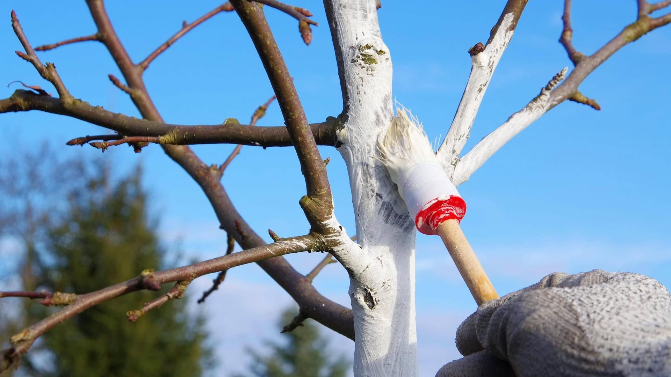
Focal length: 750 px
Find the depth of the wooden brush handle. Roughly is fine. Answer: Approx. 18 in.
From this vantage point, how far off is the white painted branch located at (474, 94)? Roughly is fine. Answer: Approx. 21 in.
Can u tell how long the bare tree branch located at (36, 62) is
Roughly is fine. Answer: Approx. 3 in.
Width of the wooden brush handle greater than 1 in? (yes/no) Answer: No.
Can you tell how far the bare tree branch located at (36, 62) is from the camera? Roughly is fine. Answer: Approx. 20 in.
